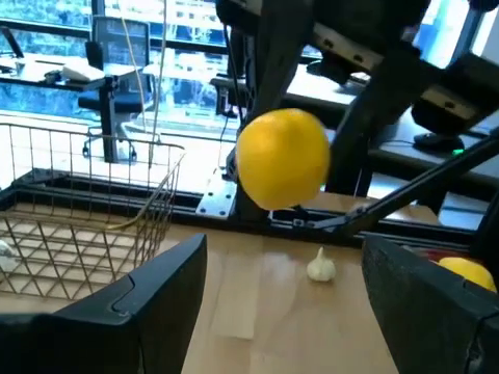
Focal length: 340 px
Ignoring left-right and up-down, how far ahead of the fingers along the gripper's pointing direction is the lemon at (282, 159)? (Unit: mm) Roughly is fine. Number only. 57
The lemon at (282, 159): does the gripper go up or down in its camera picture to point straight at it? up
